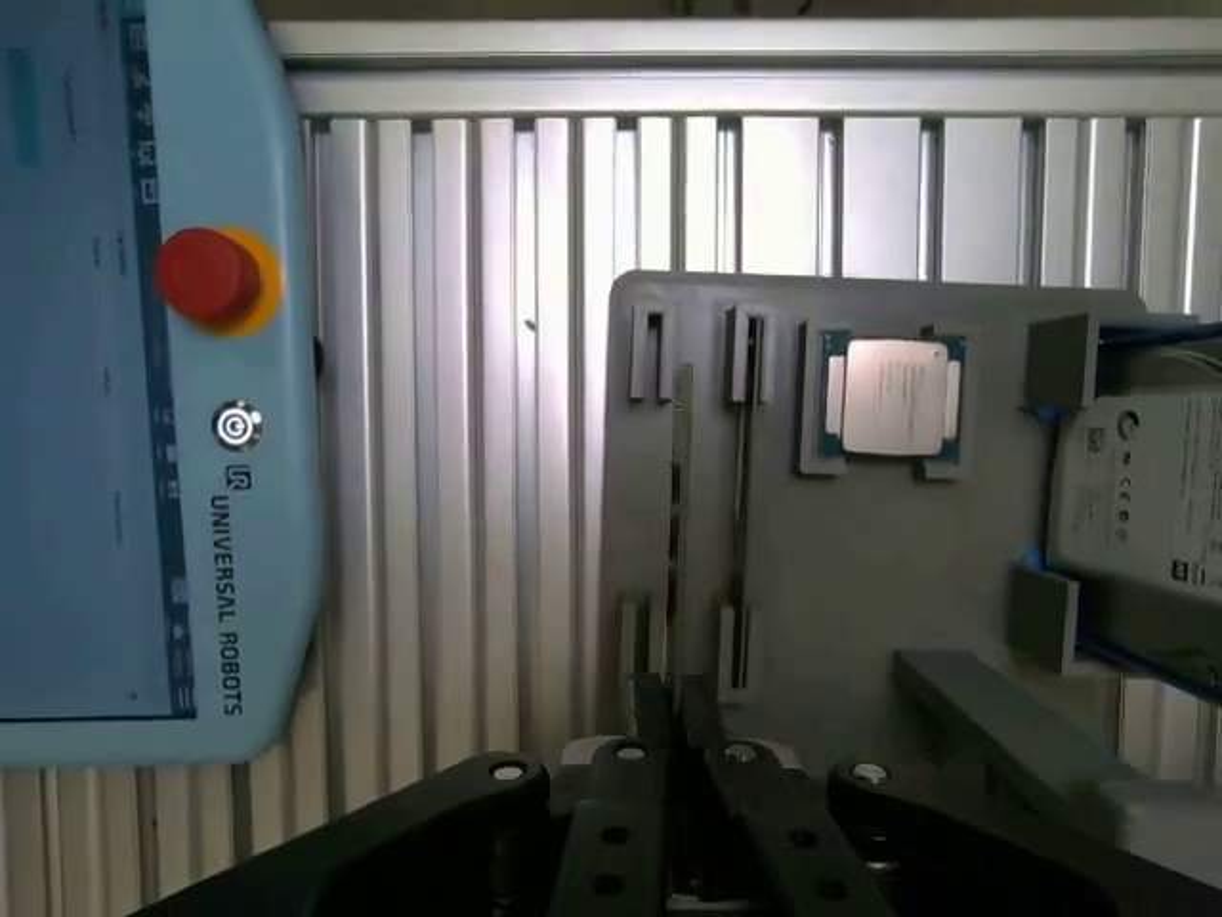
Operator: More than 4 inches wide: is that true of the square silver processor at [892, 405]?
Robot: No
